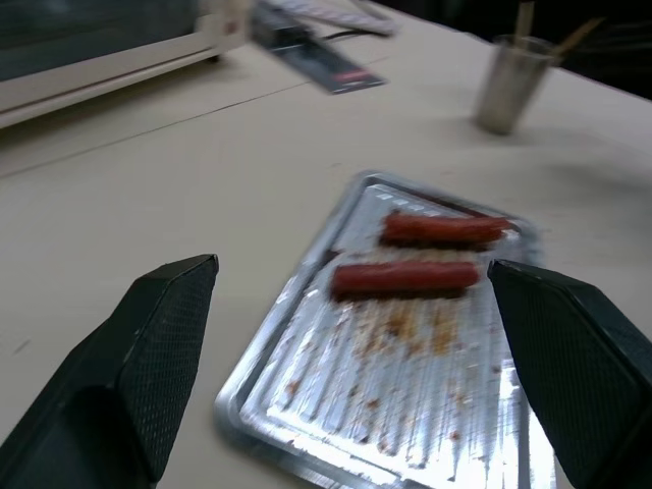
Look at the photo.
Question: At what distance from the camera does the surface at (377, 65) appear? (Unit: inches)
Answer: about 21 in

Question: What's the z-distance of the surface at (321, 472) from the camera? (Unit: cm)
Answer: about 16 cm

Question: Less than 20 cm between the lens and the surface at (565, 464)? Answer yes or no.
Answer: yes

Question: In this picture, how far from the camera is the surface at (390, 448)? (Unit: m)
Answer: about 0.18 m

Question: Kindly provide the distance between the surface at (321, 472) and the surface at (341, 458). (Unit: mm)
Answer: about 10 mm

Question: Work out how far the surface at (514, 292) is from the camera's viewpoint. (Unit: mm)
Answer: about 88 mm

